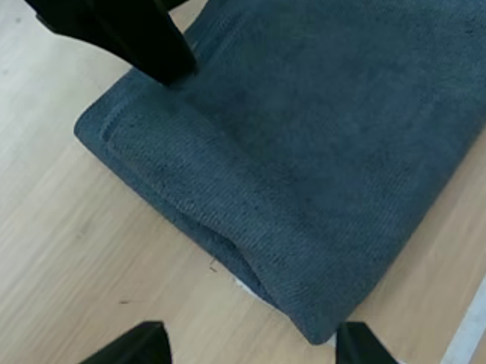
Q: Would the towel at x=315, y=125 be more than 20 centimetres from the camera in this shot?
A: yes
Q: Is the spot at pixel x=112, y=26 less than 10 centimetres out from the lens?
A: no
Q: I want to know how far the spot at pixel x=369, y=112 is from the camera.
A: 32.0 centimetres
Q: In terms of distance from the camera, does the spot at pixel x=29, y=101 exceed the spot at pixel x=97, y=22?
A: yes
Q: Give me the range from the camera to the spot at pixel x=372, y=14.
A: 34.3 centimetres
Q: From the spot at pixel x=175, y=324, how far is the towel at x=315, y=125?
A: 12.9 centimetres
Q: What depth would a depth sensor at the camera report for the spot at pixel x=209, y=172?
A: 29.7 centimetres
